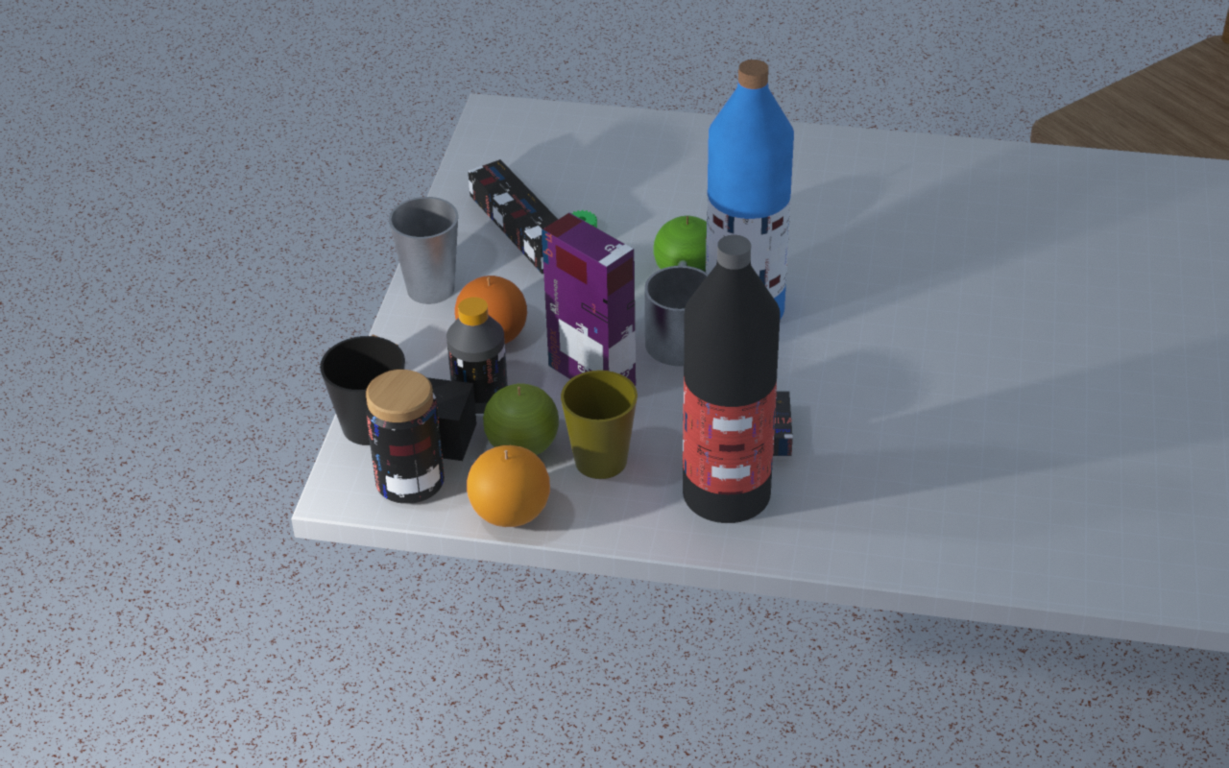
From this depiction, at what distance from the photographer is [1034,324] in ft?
7.025

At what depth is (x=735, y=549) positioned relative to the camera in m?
1.898

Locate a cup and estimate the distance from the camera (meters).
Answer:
[426,247], 2.118 meters

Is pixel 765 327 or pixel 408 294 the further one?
pixel 408 294

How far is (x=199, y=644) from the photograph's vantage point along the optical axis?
2.642 meters

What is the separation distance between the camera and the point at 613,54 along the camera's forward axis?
371.4cm

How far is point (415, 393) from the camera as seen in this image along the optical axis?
1.885 metres

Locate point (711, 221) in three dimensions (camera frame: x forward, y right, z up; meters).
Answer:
(2.068, 0.103, 0.171)

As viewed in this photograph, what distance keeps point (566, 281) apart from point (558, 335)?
0.083 metres

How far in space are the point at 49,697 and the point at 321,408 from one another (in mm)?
629

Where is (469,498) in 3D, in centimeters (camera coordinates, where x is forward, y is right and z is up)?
(190.9, -14.2, -11.2)

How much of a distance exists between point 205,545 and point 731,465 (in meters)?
1.150

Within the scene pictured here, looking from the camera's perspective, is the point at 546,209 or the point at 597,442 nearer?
the point at 597,442

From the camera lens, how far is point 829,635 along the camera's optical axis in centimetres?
263.6

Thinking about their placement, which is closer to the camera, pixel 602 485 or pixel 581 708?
pixel 602 485

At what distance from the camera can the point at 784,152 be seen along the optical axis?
1997 millimetres

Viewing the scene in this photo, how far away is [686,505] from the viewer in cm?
194.4

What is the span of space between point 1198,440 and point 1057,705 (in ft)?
2.130
